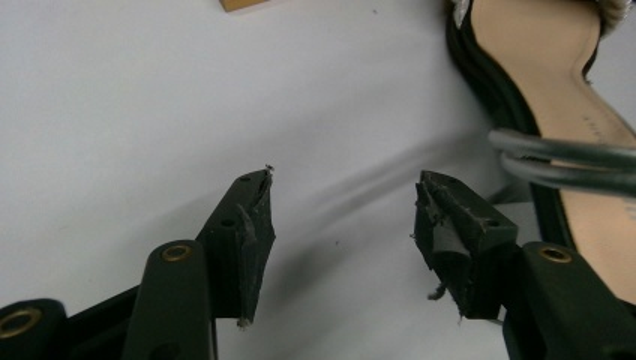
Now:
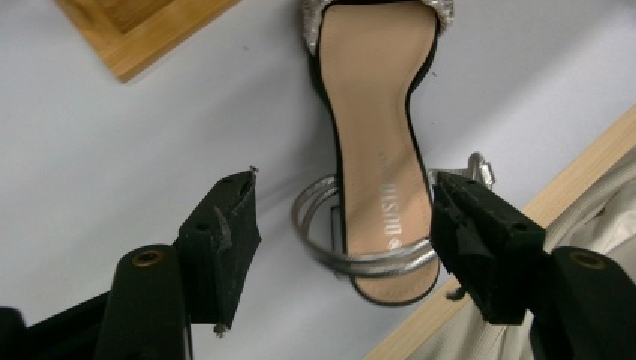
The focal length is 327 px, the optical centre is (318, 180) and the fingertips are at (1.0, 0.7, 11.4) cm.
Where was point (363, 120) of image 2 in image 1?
[543, 86]
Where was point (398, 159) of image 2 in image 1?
[610, 131]
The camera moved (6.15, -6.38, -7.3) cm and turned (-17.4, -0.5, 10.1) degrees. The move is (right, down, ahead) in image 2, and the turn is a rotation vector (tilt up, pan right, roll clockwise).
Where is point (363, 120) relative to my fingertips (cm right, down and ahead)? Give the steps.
Same point in image 1: (543, 86)
Lens distortion: small
Without the rotation = (543, 86) rotated by (17.4, 0.5, -10.1) degrees = (554, -86)
Shift in y = -86 − 120 = -206 px
Pixels from centre = -86 − 180 = -266 px
Depth = (focal length × move down − pixels from centre × move ahead) / shift = (327 × (-6.38) − (-266) × (-7.3)) / (-206) = (-2086.26 − 1941.8) / (-206) = -4028.06 / (-206) = 19.6 cm
Right of the camera = (x − centre x) × depth / focal length = (363 − 318) × 19.6 / 327 = 2.7 cm
Down from the camera = (y − centre y) × depth / focal length = (120 − 180) × 19.6 / 327 = -3.6 cm
From the fingertips = (right, down, depth) − fingertips = (2.7, -3.6, 19.6) − (1.0, 0.7, 11.4) = (1.7, -4.3, 8.2) cm
If I closed now, would that point be between the fingertips? no
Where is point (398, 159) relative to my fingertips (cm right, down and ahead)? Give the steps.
Same point in image 1: (610, 131)
Lens distortion: small
Without the rotation = (610, 131) rotated by (17.4, 0.5, -10.1) degrees = (629, -40)
Shift in x = 629 − 398 = 231 px
Pixels from centre = 629 − 318 = 311 px
Depth = (focal length × move right − pixels from centre × move ahead) / shift = (327 × 6.15 − 311 × (-7.3)) / 231 = (2011.05 − (-2270.3)) / 231 = 4281.35 / 231 = 18.5 cm
Right of the camera = (x − centre x) × depth / focal length = (398 − 318) × 18.5 / 327 = 4.5 cm
Down from the camera = (y − centre y) × depth / focal length = (159 − 180) × 18.5 / 327 = -1.2 cm
From the fingertips = (right, down, depth) − fingertips = (4.5, -1.2, 18.5) − (1.0, 0.7, 11.4) = (3.5, -1.9, 7.1) cm
If I closed now, would that point be between the fingertips? no
